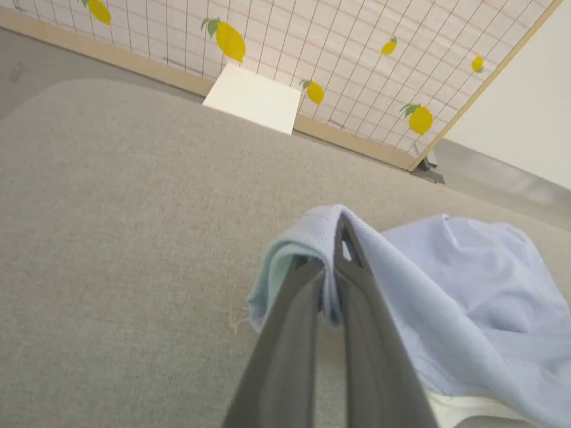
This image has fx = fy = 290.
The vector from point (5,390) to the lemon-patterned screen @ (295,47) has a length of 81 centimetres.
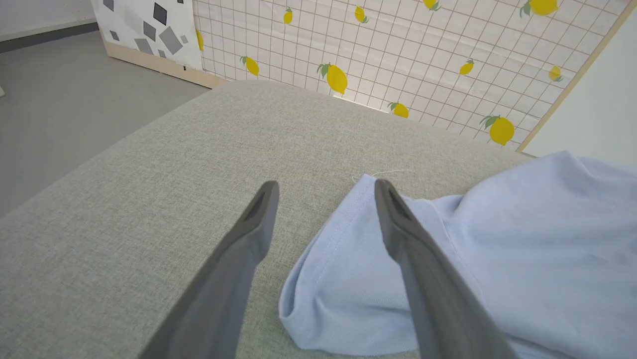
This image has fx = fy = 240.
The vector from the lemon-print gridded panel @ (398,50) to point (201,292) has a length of 86 centimetres.
